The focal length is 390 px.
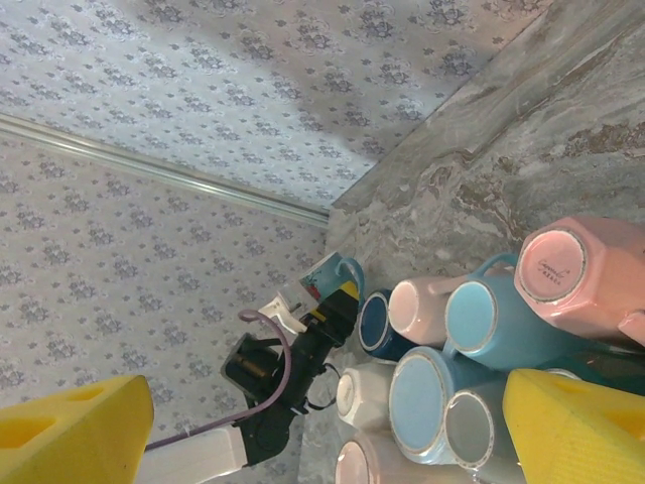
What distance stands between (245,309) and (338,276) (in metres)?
0.34

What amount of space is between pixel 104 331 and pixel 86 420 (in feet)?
2.68

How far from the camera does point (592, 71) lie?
37.9 centimetres

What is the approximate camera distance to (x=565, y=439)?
7.2 cm

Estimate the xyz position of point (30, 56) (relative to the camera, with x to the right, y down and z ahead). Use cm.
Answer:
(-47.7, -30.2, 63.5)

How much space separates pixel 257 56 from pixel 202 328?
0.56 meters

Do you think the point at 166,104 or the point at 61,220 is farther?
the point at 61,220

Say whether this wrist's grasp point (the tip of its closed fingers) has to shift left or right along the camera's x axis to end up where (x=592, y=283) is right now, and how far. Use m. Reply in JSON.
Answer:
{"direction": "right", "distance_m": 0.146}

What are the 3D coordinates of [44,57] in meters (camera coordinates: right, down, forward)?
(-0.454, -0.300, 0.634)

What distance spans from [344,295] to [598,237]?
1.364 ft

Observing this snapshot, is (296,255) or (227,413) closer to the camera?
(227,413)

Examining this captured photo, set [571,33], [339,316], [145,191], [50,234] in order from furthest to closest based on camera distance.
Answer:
[145,191]
[50,234]
[339,316]
[571,33]

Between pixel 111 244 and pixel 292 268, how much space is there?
0.40 meters

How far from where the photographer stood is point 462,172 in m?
0.53

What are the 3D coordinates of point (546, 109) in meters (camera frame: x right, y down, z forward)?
(0.240, -0.144, 0.421)

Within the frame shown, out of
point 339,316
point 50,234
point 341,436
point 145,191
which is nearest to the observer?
point 339,316

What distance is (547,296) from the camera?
0.23 meters

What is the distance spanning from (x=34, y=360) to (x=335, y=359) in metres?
0.55

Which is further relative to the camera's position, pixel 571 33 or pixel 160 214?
pixel 160 214

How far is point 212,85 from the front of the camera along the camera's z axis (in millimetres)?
647

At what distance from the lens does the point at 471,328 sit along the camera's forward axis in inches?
11.85

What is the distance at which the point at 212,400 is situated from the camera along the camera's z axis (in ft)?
2.66

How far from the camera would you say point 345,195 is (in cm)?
91.7

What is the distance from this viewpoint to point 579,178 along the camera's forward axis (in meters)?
0.36

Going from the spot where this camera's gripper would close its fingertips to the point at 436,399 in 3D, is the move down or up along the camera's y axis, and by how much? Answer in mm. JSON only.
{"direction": "down", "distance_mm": 101}

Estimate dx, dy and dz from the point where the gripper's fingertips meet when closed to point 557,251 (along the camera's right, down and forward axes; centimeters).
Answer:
(14.2, -3.0, 14.5)

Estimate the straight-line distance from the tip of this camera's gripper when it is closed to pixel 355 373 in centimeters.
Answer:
36.2
